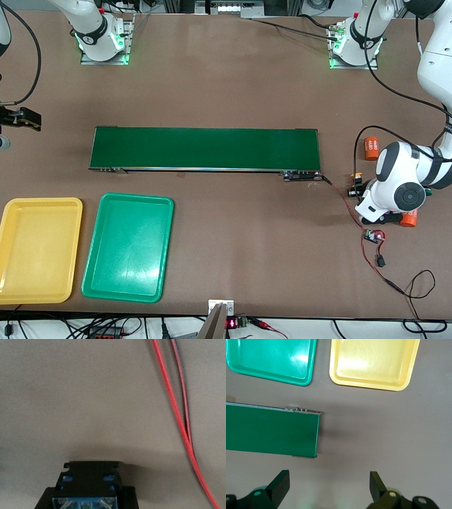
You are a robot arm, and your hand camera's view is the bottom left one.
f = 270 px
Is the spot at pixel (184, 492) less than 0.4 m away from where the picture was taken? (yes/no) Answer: yes
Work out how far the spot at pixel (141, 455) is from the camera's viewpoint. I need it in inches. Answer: 6.1 in
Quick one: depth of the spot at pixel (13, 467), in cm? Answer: 16.7 cm
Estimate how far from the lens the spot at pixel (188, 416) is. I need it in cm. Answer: 13.9 cm
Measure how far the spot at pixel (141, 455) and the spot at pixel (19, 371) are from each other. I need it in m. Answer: 0.081 m
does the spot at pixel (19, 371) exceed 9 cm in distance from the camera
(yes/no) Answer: yes
